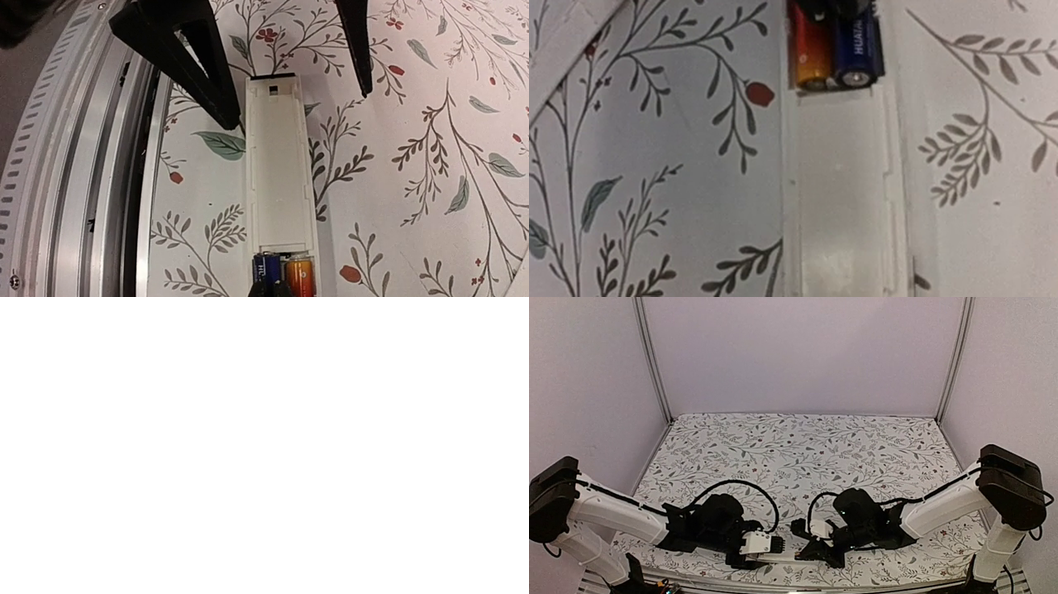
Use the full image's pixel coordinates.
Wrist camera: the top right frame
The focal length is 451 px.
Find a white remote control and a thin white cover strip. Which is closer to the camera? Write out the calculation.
White remote control: pixel (845, 268), depth ≈ 9.5 cm
Thin white cover strip: pixel (574, 44), depth ≈ 17.9 cm
Depths: 9.5 < 17.9
Answer: white remote control
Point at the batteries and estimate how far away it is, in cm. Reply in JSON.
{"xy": [835, 52], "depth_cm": 10.5}
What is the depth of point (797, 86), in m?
0.11
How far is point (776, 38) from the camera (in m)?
0.14
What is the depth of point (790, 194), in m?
0.10
